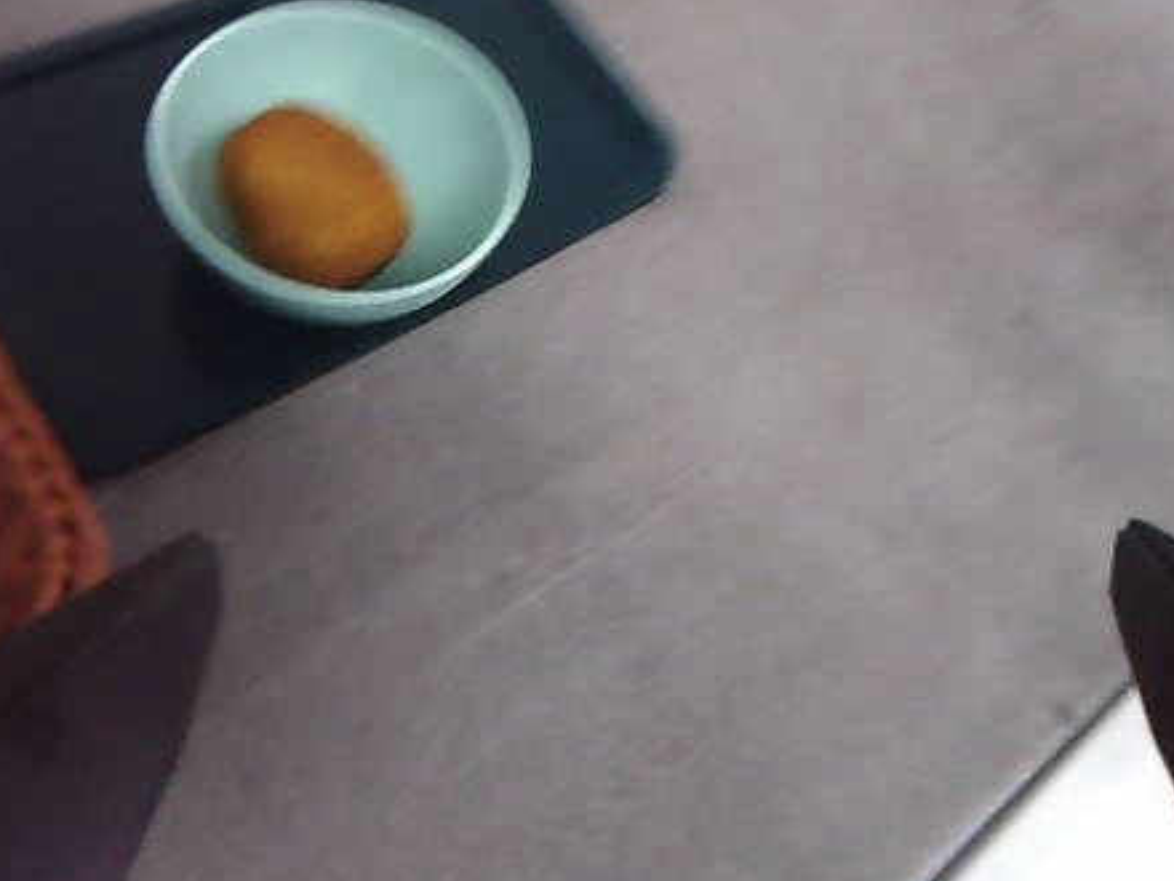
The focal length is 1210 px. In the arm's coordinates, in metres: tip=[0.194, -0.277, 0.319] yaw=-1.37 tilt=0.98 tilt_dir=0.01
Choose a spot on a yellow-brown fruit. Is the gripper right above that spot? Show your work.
Yellow-brown fruit: at (316, 190)
Going straight down, the gripper lands: below the image
Offset right in the image ≈ -0.061 m
Offset up in the image ≈ 0.209 m
Image right, in the arm's axes = (cos(yaw), sin(yaw)) = (cos(-1.37), sin(-1.37)) = (0.199, -0.980)
Image up, in the arm's axes = (-sin(yaw), cos(yaw)) = (0.980, 0.199)
Move = offset right × image right + offset up × image up = -0.061 × (0.199, -0.980) + 0.209 × (0.980, 0.199) = (0.193, 0.101) m
Target = tip + move = (0.194, -0.277) + (0.193, 0.101) = (0.387, -0.176) m
Length of the move = √(0.193² + 0.101²) = 0.218 m
Lined up (within 0.02 m)? 0.218 ≥ 0.02, so no
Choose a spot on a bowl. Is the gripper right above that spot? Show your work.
Bowl: at (372, 57)
Going straight down, the gripper lands: below the image
Offset right in the image ≈ -0.052 m
Offset up in the image ≈ 0.277 m
Image right, in the arm's axes = (cos(yaw), sin(yaw)) = (cos(-1.37), sin(-1.37)) = (0.199, -0.980)
Image up, in the arm's axes = (-sin(yaw), cos(yaw)) = (0.980, 0.199)
Move = offset right × image right + offset up × image up = -0.052 × (0.199, -0.980) + 0.277 × (0.980, 0.199) = (0.261, 0.106) m
Target = tip + move = (0.194, -0.277) + (0.261, 0.106) = (0.455, -0.171) m
Length of the move = √(0.261² + 0.106²) = 0.282 m
Lined up (within 0.02 m)? 0.282 ≥ 0.02, so no
